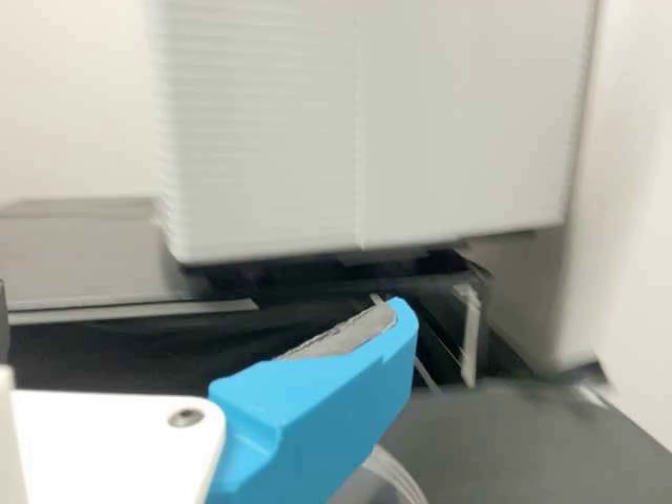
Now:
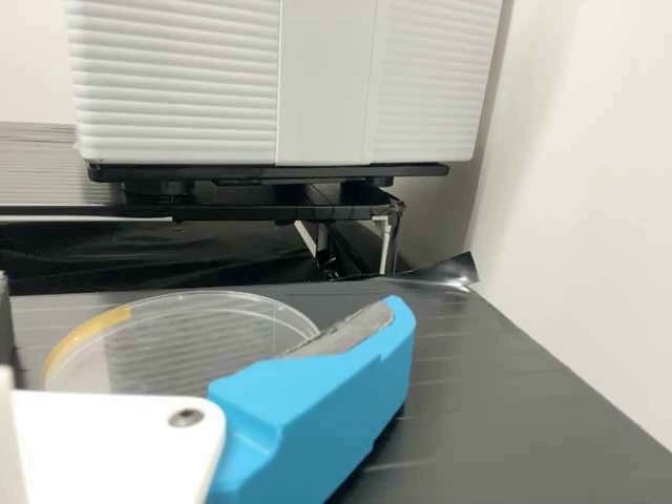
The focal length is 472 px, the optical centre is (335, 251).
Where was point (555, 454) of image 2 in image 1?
out of view
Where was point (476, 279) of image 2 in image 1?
[609, 390]
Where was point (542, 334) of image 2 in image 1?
[662, 419]
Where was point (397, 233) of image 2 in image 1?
[486, 308]
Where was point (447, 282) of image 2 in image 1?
[575, 393]
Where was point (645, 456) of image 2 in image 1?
out of view
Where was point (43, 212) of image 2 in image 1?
[131, 305]
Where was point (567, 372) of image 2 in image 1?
out of view
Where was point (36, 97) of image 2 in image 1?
[109, 167]
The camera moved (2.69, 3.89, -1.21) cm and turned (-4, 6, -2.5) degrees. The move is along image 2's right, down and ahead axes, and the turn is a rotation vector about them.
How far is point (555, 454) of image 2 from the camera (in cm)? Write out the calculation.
In image 1: out of view, so can't triangulate
Depth ≈ 14.1 cm
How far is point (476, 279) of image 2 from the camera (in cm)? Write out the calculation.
In image 1: (609, 390)
Lens distortion: small
Corrected for the turn = (609, 390) rotated by (4, -6, 2.5) degrees = (537, 359)
Shift in y = 359 - 279 = 80 px
Pixels from centre = 359 - 251 = 108 px
Depth = (focal length * move down - pixels from centre * move ahead) / shift = (472 * 3.89 - 108 * (-1.21)) / 80 = (1836.08 - (-130.68)) / 80 = 1966.76 / 80 = 24.6 cm
